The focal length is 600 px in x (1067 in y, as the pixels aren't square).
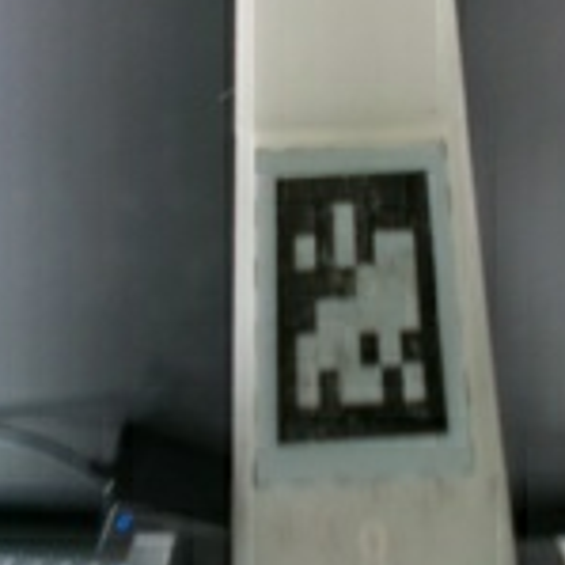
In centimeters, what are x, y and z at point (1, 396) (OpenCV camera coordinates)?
(-17.4, 4.0, 38.8)

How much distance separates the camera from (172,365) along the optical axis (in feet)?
1.20

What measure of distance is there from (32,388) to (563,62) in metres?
0.32

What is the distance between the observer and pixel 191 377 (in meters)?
0.37

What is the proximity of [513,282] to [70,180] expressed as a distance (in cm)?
22.5

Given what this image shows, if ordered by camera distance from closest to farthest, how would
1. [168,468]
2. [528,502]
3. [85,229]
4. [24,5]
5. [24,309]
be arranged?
[24,5], [85,229], [24,309], [168,468], [528,502]

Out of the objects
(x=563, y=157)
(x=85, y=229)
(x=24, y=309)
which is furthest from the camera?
(x=24, y=309)

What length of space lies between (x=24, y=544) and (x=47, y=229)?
8.82 inches

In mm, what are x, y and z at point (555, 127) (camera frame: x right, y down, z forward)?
(120, -38, 255)

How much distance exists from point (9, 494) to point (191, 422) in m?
0.16

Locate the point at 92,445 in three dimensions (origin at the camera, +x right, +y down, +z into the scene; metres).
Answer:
(-0.129, 0.062, 0.420)

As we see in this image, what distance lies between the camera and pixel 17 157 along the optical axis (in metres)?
0.28

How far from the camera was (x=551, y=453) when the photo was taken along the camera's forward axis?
1.359 ft

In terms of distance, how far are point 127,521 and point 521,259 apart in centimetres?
26.2

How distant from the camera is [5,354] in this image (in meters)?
0.36

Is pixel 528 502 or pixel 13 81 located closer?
pixel 13 81

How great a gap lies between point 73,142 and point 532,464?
1.083 feet

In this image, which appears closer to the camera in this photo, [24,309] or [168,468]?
[24,309]

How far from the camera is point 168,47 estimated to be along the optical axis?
0.24 m

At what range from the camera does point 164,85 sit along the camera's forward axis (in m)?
0.25

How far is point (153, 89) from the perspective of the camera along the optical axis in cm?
25.3

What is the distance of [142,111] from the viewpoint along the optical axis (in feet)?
0.85

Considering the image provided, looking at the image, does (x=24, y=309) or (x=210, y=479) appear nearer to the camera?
(x=24, y=309)
